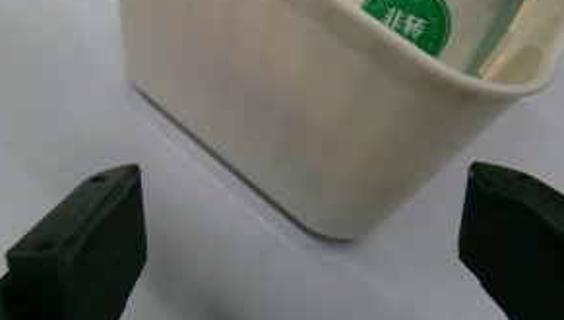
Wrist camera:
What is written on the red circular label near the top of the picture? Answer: The circular label is green rather than red, and the Chinese characters visible on it read "非转".
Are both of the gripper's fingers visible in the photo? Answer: Yes, both of the gripper's fingers are visible.
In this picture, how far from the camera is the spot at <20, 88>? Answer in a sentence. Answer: It's about 16.5 centimeters away.
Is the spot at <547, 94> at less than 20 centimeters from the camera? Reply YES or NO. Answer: NO
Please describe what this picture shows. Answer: The picture shows a pale plastic container with rounded corners holding some packaged contents on a plain light surface, with two dark gripper fingers at the lower left and right edges.
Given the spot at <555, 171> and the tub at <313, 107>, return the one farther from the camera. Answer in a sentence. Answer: The spot at <555, 171> is the farther one.
